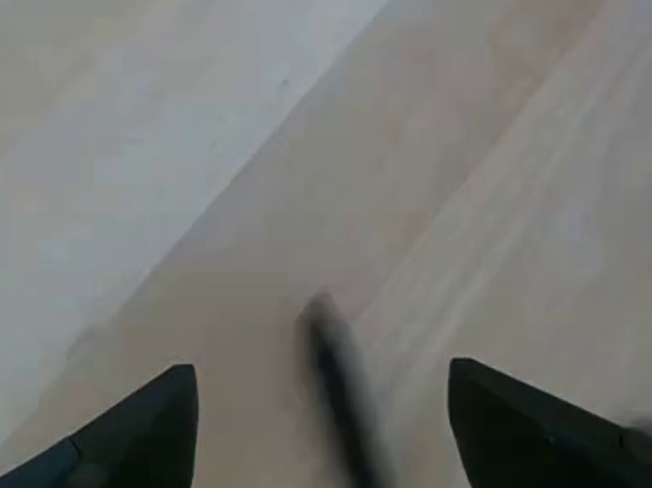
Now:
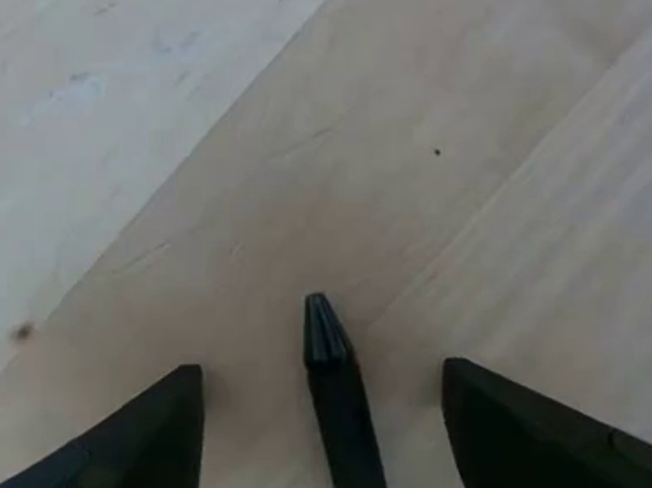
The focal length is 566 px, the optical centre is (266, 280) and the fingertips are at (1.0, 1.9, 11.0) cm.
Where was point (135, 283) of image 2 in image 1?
[172, 295]
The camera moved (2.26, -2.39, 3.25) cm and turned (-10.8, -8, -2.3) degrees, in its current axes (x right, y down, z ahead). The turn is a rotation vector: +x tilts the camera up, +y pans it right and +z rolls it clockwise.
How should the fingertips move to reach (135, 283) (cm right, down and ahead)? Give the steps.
In image 1: (172, 295)
Lens distortion: small
Corrected for the turn = (172, 295) rotated by (10.8, 8, 2.3) degrees = (253, 186)
Disparity in x = 253 - 135 = 118 px
Pixels from centre = 253 - 266 = -13 px
Depth = (focal length · move right - pixels from centre · move ahead) / disparity = (566 · 2.26 - (-13) · 3.25) / 118 = (1279.16 - (-42.25)) / 118 = 1321.41 / 118 = 11.2 cm
Right of the camera = (x - centre x) · depth / focal length = (135 - 266) · 11.2 / 566 = -2.6 cm
Down from the camera = (y - centre y) · depth / focal length = (283 - 280) · 11.2 / 566 = 0.1 cm
From the fingertips = (right, down, depth) - fingertips = (-2.6, 0.1, 11.2) - (1.0, 1.9, 11.0) = (-3.6, -1.8, 0.2) cm
Between the fingers? maybe
